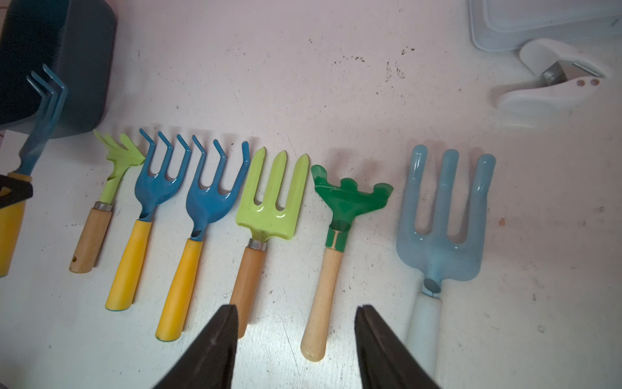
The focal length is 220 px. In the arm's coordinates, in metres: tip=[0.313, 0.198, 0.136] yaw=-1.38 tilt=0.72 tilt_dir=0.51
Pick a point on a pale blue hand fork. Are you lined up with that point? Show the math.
Pale blue hand fork: pixel (443, 258)
Where the gripper would land if lowered vertically: (334, 281)
Offset right in the image ~ 0.092 m
Offset up in the image ~ 0.021 m
Image right, in the arm's axes = (cos(yaw), sin(yaw)) = (cos(-1.38), sin(-1.38)) = (0.190, -0.982)
Image up, in the arm's axes = (-sin(yaw), cos(yaw)) = (0.982, 0.190)
Move = offset right * image right + offset up * image up = 0.092 * (0.190, -0.982) + 0.021 * (0.982, 0.190) = (0.038, -0.086) m
New position = tip + move = (0.313, 0.198) + (0.038, -0.086) = (0.351, 0.112) m
Distance to move = sqrt(0.038**2 + (-0.086)**2) = 0.094 m
Lined up (within 0.02 m)? 0.094 >= 0.02, so no
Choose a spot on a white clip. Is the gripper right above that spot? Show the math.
White clip: pixel (543, 54)
Where the gripper would land if lowered vertically: (334, 281)
Offset right in the image ~ 0.181 m
Offset up in the image ~ 0.180 m
Image right, in the arm's axes = (cos(yaw), sin(yaw)) = (cos(-1.38), sin(-1.38)) = (0.190, -0.982)
Image up, in the arm's axes = (-sin(yaw), cos(yaw)) = (0.982, 0.190)
Move = offset right * image right + offset up * image up = 0.181 * (0.190, -0.982) + 0.180 * (0.982, 0.190) = (0.211, -0.144) m
New position = tip + move = (0.313, 0.198) + (0.211, -0.144) = (0.524, 0.054) m
Distance to move = sqrt(0.211**2 + (-0.144)**2) = 0.255 m
Lined up (within 0.02 m)? 0.255 >= 0.02, so no
